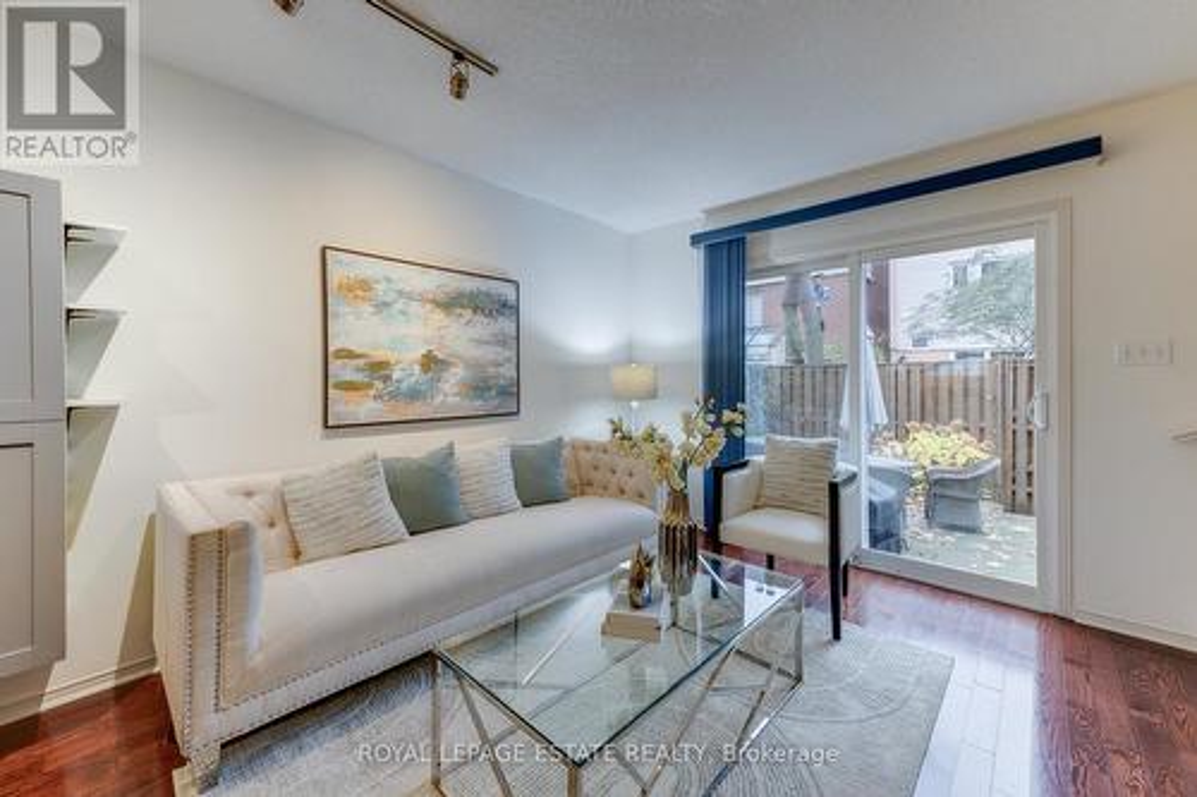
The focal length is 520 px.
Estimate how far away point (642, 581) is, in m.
1.893
